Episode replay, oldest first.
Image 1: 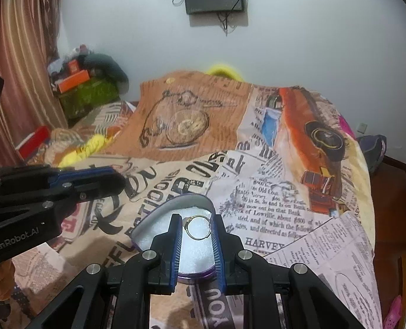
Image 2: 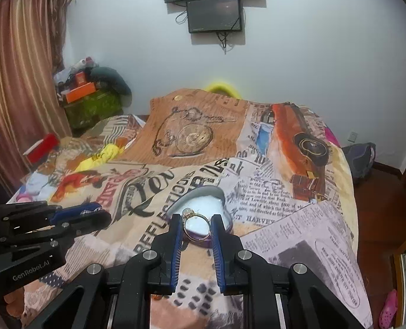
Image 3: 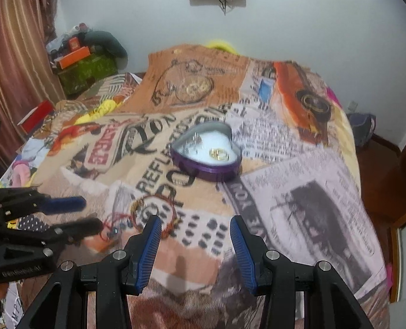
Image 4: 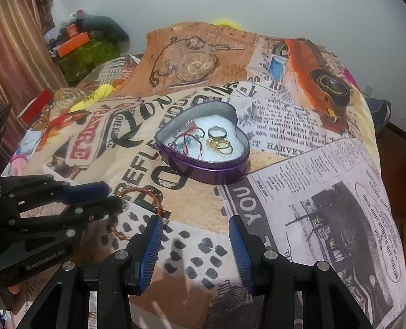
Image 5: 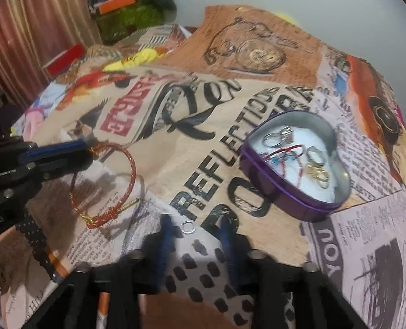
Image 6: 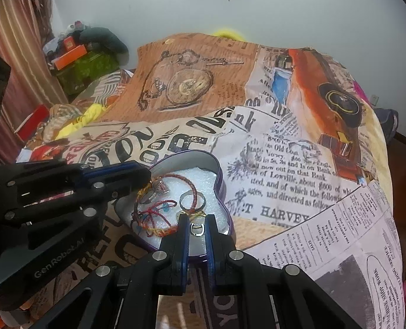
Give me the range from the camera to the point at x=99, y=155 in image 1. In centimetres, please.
47.4 centimetres
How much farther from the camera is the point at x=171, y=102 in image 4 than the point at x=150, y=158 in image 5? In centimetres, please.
15.9 centimetres
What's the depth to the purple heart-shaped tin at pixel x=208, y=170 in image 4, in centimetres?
16.9 centimetres
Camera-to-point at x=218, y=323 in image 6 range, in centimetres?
9.2 centimetres
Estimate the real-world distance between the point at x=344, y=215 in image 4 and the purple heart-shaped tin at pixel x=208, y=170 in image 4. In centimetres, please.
14.9 centimetres
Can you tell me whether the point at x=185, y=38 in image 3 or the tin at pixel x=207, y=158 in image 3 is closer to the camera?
the tin at pixel x=207, y=158 in image 3
